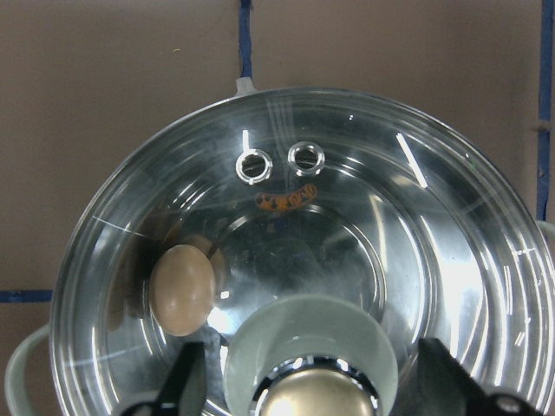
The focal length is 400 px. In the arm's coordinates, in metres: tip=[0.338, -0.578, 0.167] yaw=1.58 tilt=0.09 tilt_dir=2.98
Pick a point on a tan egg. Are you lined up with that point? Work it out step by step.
Tan egg: at (182, 289)
Spot straight below the gripper: (309, 355)
Error right in the picture ≈ -0.071 m
Error up in the picture ≈ 0.008 m
Picture right, in the arm's axes = (cos(yaw), sin(yaw)) = (cos(1.58), sin(1.58)) = (-0.009, 1.000)
Picture up, in the arm's axes = (-sin(yaw), cos(yaw)) = (-1.000, -0.009)
Move = error right × picture right + error up × picture up = -0.071 × (-0.009, 1.000) + 0.008 × (-1.000, -0.009) = (-0.007, -0.071) m
Goal = tip + move = (0.338, -0.578) + (-0.007, -0.071) = (0.331, -0.649) m
Length of the move = √((-0.007)² + (-0.071)²) = 0.071 m
Lined up (within 0.02 m)? 0.071 ≥ 0.02, so no
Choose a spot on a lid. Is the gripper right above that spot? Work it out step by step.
Lid: at (323, 197)
Spot straight below the gripper: (309, 355)
Error right in the picture ≈ 0.020 m
Error up in the picture ≈ 0.065 m
Picture right, in the arm's axes = (cos(yaw), sin(yaw)) = (cos(1.58), sin(1.58)) = (-0.009, 1.000)
Picture up, in the arm's axes = (-sin(yaw), cos(yaw)) = (-1.000, -0.009)
Move = error right × picture right + error up × picture up = 0.020 × (-0.009, 1.000) + 0.065 × (-1.000, -0.009) = (-0.065, 0.019) m
Goal = tip + move = (0.338, -0.578) + (-0.065, 0.019) = (0.273, -0.559) m
Length of the move = √((-0.065)² + 0.019²) = 0.068 m
Lined up (within 0.02 m)? 0.068 ≥ 0.02, so no
